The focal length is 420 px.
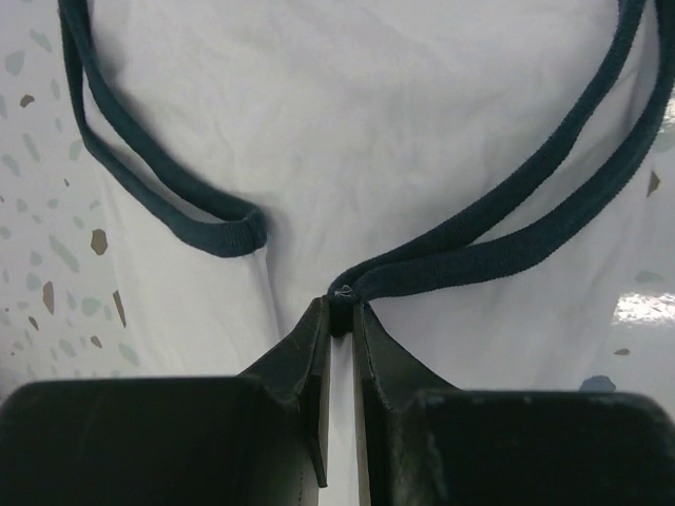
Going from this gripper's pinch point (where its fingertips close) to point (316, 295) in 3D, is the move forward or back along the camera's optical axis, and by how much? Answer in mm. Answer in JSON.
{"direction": "forward", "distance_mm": 64}

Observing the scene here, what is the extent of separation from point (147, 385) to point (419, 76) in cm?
16.4

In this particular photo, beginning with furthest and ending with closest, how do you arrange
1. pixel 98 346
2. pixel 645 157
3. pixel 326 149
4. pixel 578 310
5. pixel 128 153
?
1. pixel 98 346
2. pixel 128 153
3. pixel 326 149
4. pixel 578 310
5. pixel 645 157

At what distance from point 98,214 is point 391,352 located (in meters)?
0.237

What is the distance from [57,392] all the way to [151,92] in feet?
0.731

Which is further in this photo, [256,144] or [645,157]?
[256,144]

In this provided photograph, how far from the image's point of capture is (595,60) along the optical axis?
0.144 m

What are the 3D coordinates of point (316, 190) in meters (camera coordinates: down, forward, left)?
(-0.033, 0.197, 0.014)

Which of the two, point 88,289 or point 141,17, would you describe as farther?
point 88,289

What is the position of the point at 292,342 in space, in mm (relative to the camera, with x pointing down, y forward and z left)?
(20, 102, 13)

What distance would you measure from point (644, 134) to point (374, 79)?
100 millimetres

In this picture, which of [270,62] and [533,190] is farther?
[270,62]

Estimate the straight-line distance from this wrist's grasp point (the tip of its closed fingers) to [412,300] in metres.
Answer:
0.051

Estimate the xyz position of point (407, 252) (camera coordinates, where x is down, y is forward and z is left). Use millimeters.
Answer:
(-3, 158, -23)

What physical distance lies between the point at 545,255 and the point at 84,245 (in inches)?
10.72

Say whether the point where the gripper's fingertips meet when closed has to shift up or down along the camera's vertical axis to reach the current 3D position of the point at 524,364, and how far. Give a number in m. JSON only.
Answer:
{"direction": "down", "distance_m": 0.028}

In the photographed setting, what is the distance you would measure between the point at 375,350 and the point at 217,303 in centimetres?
16.6

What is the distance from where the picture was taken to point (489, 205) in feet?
0.491

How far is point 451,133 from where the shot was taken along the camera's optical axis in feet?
0.550

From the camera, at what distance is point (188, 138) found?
0.709 feet

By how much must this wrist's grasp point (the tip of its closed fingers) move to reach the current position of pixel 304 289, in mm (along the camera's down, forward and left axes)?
(-2, 66, 20)

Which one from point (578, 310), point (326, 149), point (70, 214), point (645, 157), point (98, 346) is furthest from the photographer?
point (98, 346)

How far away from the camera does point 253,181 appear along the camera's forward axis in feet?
0.684

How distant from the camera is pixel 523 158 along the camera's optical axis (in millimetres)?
161

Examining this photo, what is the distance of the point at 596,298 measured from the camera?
0.164 meters

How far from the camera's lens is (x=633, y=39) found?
0.436 feet

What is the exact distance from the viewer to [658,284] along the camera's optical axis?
6.12 inches
